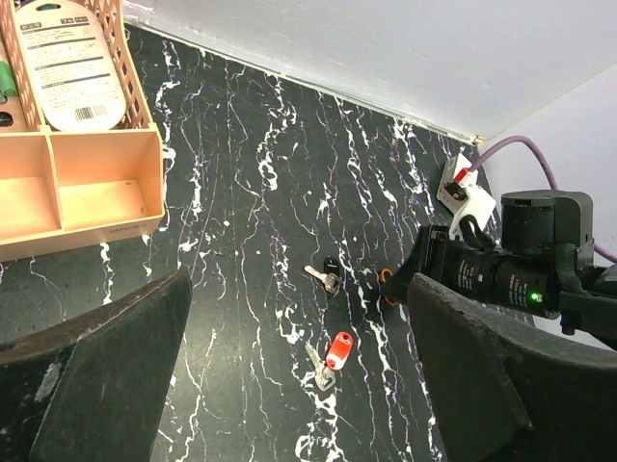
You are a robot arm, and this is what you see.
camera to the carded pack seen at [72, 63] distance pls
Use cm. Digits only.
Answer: 35.8
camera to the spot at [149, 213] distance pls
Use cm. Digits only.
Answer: 37.7
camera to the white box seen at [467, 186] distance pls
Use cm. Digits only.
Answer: 43.8
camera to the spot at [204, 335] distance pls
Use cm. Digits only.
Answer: 36.9
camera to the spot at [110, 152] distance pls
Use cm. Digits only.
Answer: 32.7
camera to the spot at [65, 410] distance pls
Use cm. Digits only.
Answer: 7.2
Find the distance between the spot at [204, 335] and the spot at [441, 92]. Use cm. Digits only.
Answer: 61.6
